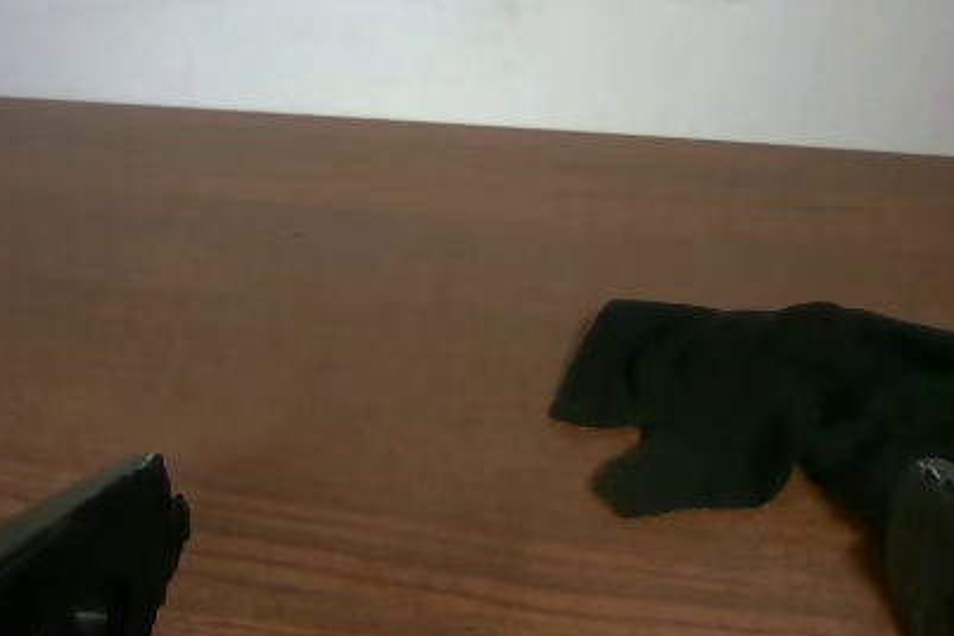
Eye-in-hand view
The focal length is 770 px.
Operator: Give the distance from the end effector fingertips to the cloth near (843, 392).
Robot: approx 26.6 cm
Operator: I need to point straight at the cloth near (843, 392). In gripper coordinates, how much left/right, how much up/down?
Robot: right 12.9 cm and down 13.1 cm
